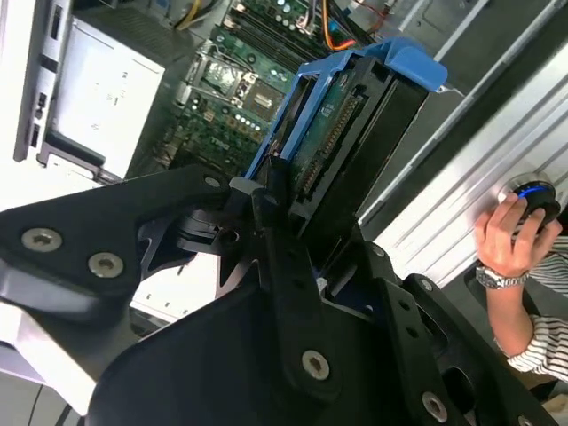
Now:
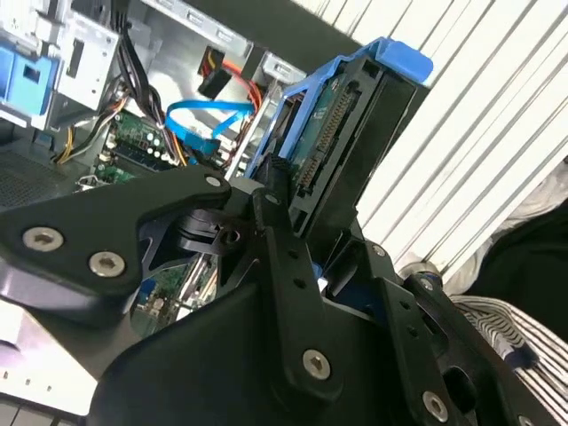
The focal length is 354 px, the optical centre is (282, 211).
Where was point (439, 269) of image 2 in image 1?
[554, 180]
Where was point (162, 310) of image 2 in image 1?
hidden
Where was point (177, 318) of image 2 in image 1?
hidden
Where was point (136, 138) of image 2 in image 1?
[263, 4]
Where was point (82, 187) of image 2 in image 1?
[202, 58]
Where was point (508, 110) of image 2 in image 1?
out of view
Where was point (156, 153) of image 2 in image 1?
[285, 22]
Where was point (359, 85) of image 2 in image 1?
moved
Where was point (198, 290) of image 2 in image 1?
hidden
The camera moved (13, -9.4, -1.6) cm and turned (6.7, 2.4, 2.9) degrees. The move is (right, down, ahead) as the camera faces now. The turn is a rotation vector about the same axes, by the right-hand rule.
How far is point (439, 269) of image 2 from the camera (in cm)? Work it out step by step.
Same point in image 1: (554, 180)
Lens distortion: small
With the camera's turn undone = (554, 180) rotated by (-6.7, -2.4, -2.9) degrees = (529, 209)
Parallax in x = 529 − 439 = 90 px
Pixels from centre = 529 − 282 = 247 px
Depth = (focal length × move right − pixels from centre × move ahead) ÷ parallax = (354 × 13 − 247 × (-1.6)) ÷ 90 = (4602 − (-395.2)) ÷ 90 = 4997.2 ÷ 90 = 55.5 cm
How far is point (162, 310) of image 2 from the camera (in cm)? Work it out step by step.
Same point in image 1: hidden, so can't triangulate
Depth ≈ 52.2 cm
